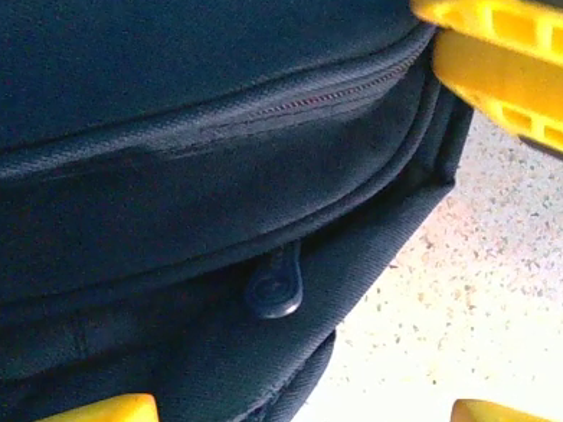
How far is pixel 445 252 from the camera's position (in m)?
0.245

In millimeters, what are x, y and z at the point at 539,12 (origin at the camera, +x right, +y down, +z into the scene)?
(49, -38, 105)

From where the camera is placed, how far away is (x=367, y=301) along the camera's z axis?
0.748 ft

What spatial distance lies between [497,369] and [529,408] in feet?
0.086

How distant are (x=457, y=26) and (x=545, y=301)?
183 mm

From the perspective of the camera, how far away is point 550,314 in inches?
10.50

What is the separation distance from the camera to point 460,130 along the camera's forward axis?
18.8cm

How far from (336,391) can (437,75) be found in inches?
4.93

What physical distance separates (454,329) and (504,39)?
0.153 m

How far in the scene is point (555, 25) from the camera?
0.106 metres

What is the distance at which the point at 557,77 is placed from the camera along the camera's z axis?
14.9 centimetres

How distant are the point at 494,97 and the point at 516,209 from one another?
0.402 feet

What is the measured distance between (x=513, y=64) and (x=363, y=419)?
0.477ft

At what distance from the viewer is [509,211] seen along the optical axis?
260 mm

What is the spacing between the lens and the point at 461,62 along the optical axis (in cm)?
16.2

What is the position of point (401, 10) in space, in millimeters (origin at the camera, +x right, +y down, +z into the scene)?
(32, -54, 150)

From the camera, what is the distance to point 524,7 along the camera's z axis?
106 mm

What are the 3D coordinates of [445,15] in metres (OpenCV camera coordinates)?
(0.038, -0.045, 0.128)
